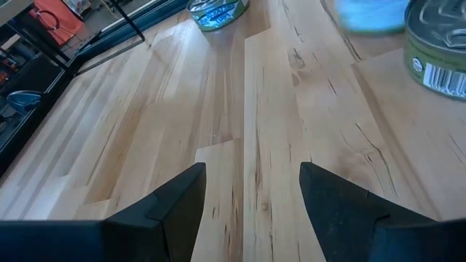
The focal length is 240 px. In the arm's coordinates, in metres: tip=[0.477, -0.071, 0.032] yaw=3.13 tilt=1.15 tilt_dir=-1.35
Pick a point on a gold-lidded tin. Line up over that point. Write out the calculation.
Gold-lidded tin: at (434, 17)
Spot straight below the gripper: (283, 208)
Gap right in the image: about 0.109 m
Gap up in the image: about 0.075 m
Image right, in the arm's axes = (cos(yaw), sin(yaw)) = (cos(3.13), sin(3.13)) = (-1.000, 0.012)
Image up, in the arm's axes = (-sin(yaw), cos(yaw)) = (-0.012, -1.000)
Move = gap right * image right + gap up * image up = 0.109 * (-1.000, 0.012) + 0.075 * (-0.012, -1.000) = (-0.110, -0.074) m
Target = tip + move = (0.477, -0.071) + (-0.110, -0.074) = (0.367, -0.145) m
Distance to move = sqrt((-0.110)^2 + (-0.074)^2) = 0.133 m
Lined up already (within 0.02 m)? 0.133 >= 0.02, so no
